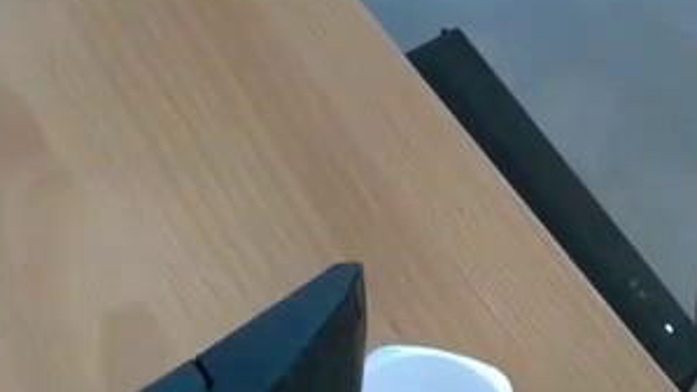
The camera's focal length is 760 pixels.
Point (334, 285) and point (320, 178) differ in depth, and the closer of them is point (334, 285).
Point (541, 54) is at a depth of 1408 mm.
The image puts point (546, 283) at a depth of 239 mm.
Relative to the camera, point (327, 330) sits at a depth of 85 mm.
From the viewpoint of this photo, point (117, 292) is 247 mm away.
